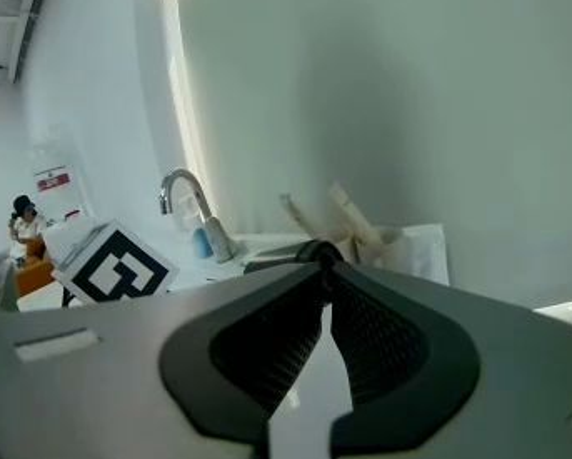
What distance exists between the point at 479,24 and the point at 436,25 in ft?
0.308

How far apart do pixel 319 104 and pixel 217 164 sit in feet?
1.372

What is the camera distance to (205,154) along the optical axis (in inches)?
32.77

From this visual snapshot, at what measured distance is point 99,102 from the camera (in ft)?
2.839

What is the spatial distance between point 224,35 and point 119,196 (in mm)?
791

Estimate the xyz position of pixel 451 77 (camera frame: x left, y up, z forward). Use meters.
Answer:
(-0.338, 0.293, 0.379)

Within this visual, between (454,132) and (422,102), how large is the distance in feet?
0.316

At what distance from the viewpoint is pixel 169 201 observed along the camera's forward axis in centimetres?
47.9

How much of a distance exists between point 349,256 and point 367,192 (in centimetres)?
23.0

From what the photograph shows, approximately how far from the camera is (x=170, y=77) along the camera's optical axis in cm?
72.4

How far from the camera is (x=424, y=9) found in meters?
0.332

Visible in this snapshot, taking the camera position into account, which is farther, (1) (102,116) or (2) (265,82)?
(1) (102,116)

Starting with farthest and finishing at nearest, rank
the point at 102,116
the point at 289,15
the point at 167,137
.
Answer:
the point at 102,116, the point at 167,137, the point at 289,15

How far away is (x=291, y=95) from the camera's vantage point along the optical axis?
0.581m

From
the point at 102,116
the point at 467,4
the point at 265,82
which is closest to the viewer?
the point at 467,4

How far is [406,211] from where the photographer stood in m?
0.571

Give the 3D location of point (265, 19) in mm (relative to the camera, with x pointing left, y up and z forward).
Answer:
(74, 537, 512)

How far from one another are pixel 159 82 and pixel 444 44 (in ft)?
2.736

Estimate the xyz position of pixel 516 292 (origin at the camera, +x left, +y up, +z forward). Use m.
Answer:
(-0.573, -0.212, 0.521)

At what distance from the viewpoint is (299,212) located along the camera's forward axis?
42.5 cm

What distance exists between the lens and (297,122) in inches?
23.87

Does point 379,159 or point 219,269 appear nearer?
point 379,159

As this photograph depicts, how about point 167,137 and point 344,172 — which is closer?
point 344,172
